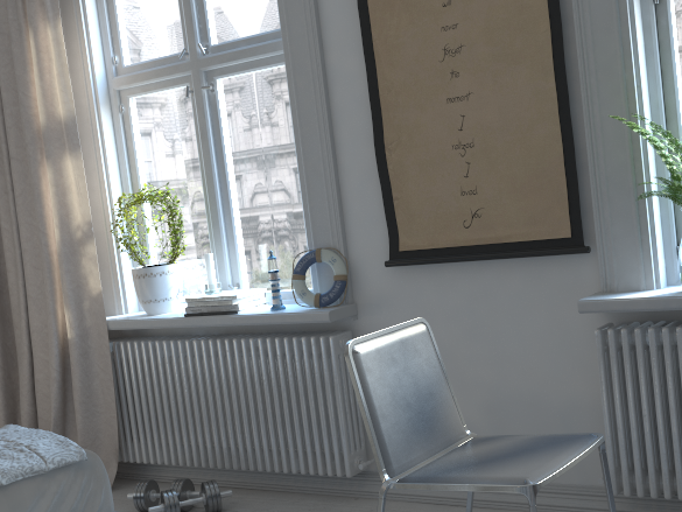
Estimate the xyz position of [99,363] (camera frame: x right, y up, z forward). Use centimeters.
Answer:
(-105, -47, 452)

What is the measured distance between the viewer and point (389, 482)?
2.58 m

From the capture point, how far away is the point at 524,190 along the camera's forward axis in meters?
3.47

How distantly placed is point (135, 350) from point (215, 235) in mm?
607

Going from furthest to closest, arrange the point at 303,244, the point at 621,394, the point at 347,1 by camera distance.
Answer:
the point at 303,244 > the point at 347,1 > the point at 621,394

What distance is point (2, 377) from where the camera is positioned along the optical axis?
4709 millimetres

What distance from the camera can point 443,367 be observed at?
9.72 feet

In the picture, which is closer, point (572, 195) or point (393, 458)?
point (393, 458)

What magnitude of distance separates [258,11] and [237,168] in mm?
649

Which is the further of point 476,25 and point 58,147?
point 58,147

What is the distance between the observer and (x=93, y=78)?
4.61 metres

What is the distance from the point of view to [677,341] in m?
3.12

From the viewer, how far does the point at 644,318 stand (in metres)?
3.32

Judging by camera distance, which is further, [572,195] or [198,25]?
[198,25]

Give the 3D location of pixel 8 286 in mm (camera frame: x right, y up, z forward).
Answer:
(-1505, -138, 4704)

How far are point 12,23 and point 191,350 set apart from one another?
161 centimetres

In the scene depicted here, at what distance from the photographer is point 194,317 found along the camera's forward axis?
13.8 feet

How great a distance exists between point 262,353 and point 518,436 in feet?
4.80

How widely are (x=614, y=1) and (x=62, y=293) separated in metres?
2.65

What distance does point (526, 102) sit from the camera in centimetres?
342

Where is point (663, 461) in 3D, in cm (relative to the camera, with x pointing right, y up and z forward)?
(100, -64, 319)

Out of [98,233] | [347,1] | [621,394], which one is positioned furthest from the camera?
[98,233]

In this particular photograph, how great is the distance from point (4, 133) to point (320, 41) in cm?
161
